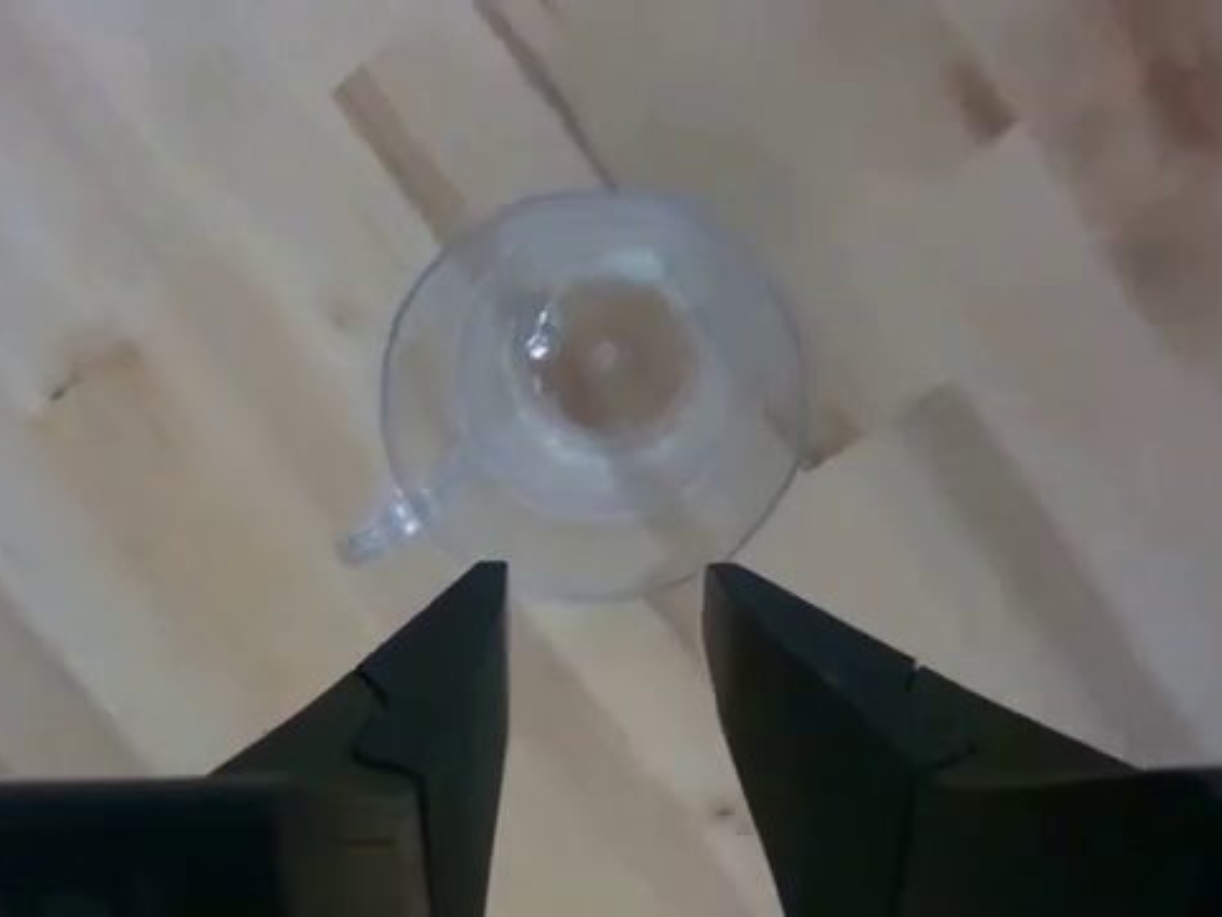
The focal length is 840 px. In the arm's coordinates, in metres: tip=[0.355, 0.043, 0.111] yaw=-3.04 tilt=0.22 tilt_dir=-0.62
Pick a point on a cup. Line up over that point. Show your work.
Cup: at (594, 385)
Where the gripper would land: (662, 432)
Error right in the image ≈ -0.019 m
Error up in the image ≈ 0.013 m
Image right, in the arm's axes = (cos(yaw), sin(yaw)) = (cos(-3.04), sin(-3.04)) = (-0.995, -0.101)
Image up, in the arm's axes = (-sin(yaw), cos(yaw)) = (0.101, -0.995)
Move = error right × image right + error up × image up = -0.019 × (-0.995, -0.101) + 0.013 × (0.101, -0.995) = (0.020, -0.011) m
New position = tip + move = (0.355, 0.043) + (0.020, -0.011) = (0.375, 0.032) m
Distance to move = √(0.020² + (-0.011)²) = 0.023 m
Lined up before moving (within 0.02 m)? 0.023 ≥ 0.02, so no
